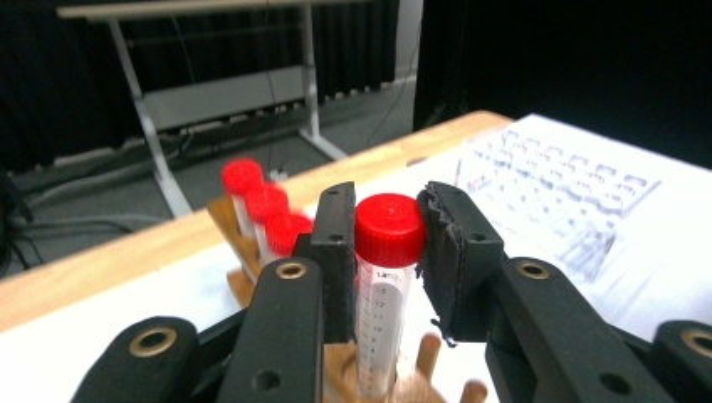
The direct distance between the spot at pixel (31, 225) and the red-capped tube located at (383, 277) works out to 175 cm.
The direct distance between the spot at pixel (677, 259) and the spot at pixel (544, 68) works out to 94 cm.
The direct distance between the spot at pixel (71, 286) and the spot at pixel (306, 225) works out to 30 cm.
The direct distance between the spot at pixel (591, 293) and the spot at pixel (440, 274) works out to 28 cm.
